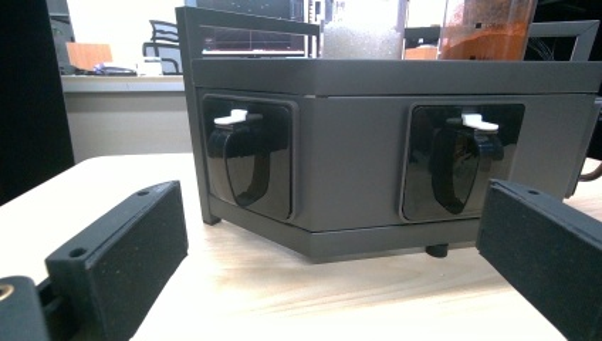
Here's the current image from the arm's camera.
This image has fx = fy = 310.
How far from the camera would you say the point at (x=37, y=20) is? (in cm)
about 98.5 centimetres

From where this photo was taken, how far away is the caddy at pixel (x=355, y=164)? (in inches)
about 6.3 inches

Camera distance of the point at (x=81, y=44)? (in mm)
about 3047 millimetres

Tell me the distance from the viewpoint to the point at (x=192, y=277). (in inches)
about 6.7 inches

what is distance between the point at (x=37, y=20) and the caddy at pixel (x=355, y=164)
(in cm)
about 129.4 centimetres

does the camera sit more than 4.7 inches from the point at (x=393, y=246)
yes

